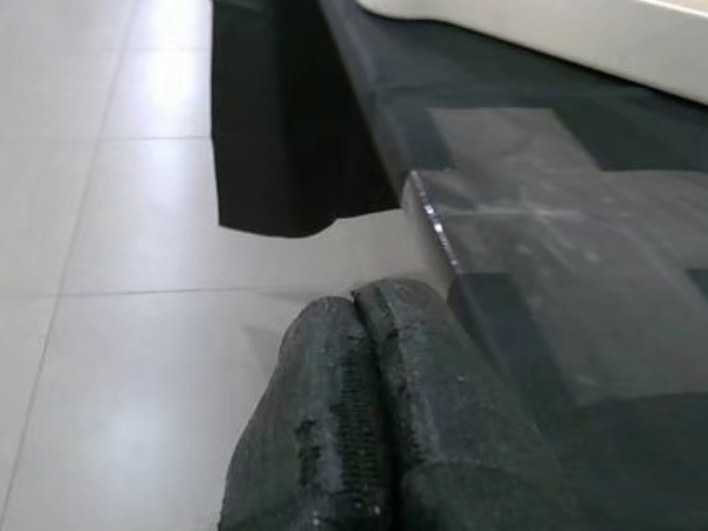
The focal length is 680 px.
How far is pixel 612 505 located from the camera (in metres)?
0.163

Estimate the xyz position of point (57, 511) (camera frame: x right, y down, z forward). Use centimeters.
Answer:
(-37.2, 30.9, 83.5)

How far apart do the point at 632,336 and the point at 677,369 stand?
15 millimetres

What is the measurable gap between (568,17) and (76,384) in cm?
88.0

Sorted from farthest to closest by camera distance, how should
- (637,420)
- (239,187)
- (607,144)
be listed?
(239,187) > (607,144) > (637,420)

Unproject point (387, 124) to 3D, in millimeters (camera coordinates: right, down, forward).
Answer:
(15, -62, 296)

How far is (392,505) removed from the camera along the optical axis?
62mm

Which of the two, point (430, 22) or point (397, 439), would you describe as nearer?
point (397, 439)

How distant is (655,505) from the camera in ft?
0.537

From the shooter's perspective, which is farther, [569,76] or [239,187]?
[239,187]

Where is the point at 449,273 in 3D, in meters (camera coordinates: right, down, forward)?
(0.031, 0.003, 0.224)

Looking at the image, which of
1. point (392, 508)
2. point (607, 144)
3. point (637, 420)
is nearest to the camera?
point (392, 508)

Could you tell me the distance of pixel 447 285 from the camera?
224 mm

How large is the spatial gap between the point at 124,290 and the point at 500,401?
1.145m

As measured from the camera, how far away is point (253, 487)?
67 mm

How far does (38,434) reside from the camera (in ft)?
2.991

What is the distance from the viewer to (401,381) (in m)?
0.071

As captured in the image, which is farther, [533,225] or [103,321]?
[103,321]

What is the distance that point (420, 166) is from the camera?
26.9 cm

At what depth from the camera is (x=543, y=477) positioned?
63mm

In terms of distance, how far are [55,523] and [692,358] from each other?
829 millimetres

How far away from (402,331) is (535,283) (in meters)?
0.152

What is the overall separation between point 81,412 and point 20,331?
197mm
